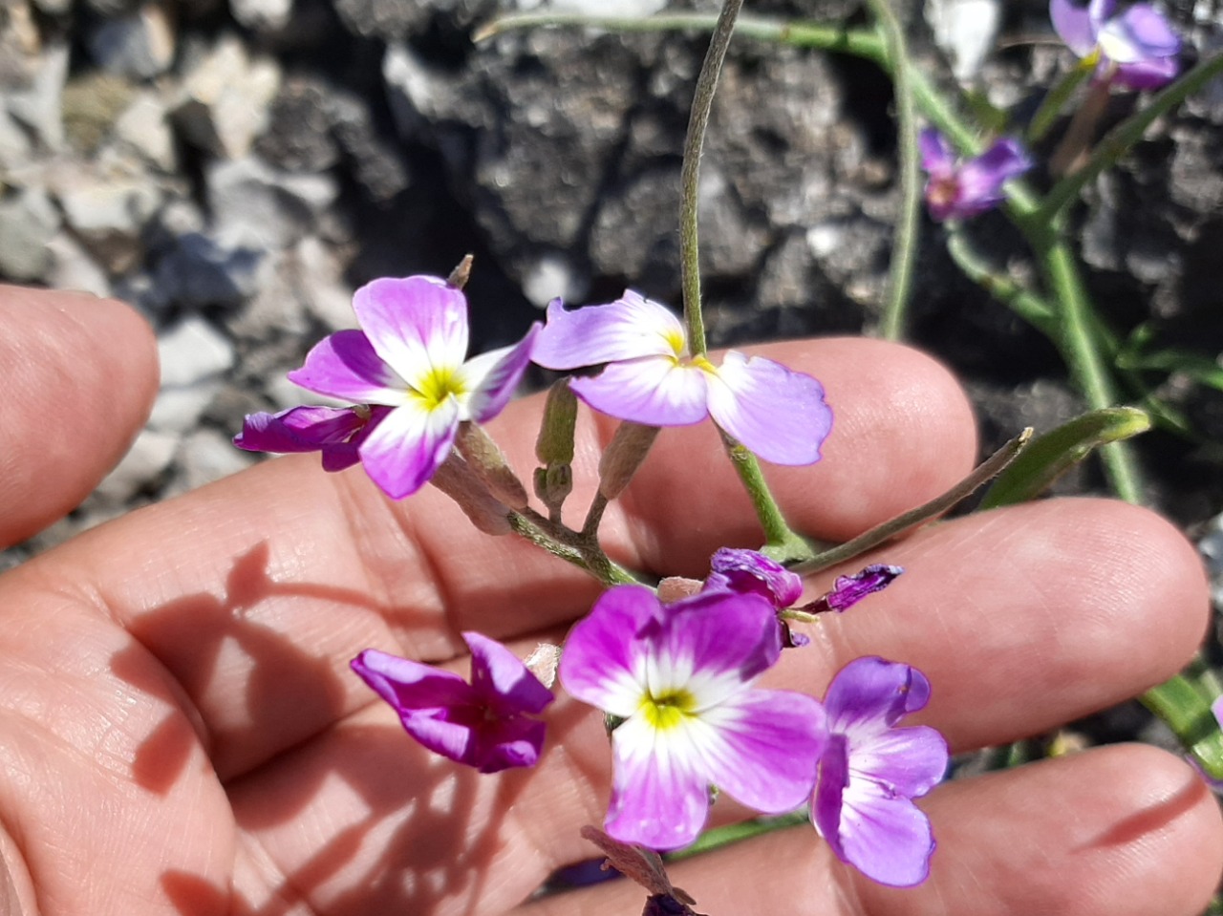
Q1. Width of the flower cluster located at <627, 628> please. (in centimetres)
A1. Around 3.7 centimeters, I'd say.

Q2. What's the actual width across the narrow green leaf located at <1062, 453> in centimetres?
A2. 0.3 centimeters

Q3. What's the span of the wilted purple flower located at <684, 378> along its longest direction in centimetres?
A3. It measures roughly 2.2 centimeters.

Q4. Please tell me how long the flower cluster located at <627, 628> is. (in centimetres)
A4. About 5.8 centimeters, I think.

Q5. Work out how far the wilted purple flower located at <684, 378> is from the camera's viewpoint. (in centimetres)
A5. It's about 12.3 centimeters away.

